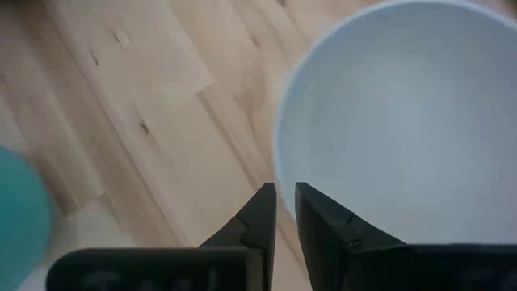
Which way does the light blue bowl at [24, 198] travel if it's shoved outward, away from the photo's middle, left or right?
left
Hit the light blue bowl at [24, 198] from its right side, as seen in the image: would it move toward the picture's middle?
no
